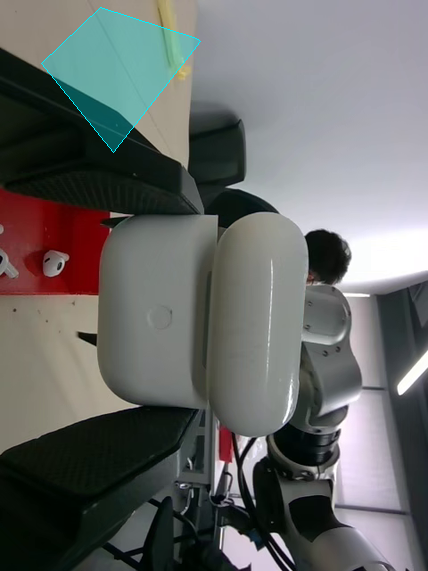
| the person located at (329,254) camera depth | 117.8 cm |
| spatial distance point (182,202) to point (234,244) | 1.6 cm |
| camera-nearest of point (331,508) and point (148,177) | point (148,177) |
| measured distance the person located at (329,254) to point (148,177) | 118.4 cm |
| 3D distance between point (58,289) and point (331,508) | 30.4 cm |
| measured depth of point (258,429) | 8.1 cm |
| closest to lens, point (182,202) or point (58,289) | point (182,202) |
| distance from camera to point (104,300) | 9.1 cm |
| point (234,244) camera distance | 8.1 cm |
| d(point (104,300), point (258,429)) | 5.0 cm |
